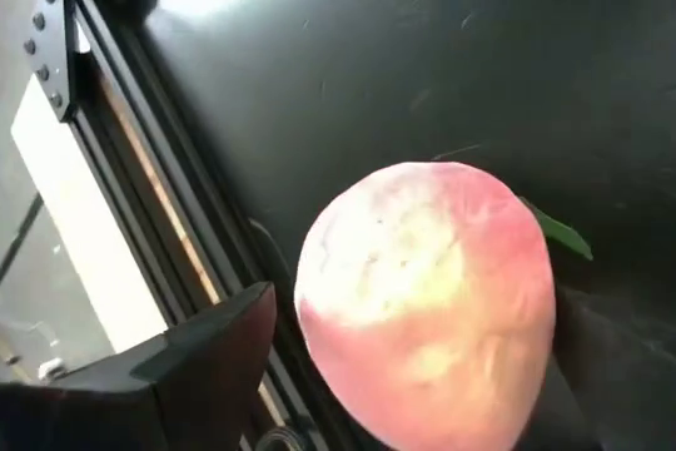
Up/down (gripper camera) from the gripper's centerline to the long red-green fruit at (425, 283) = up
